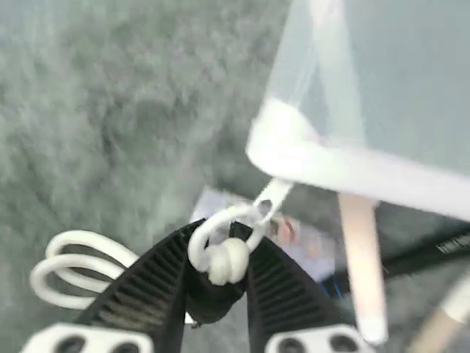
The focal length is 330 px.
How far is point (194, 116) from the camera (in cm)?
13.6
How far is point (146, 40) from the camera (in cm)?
12.8
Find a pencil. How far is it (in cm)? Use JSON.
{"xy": [360, 251], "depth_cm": 13.3}
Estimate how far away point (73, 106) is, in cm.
13.8
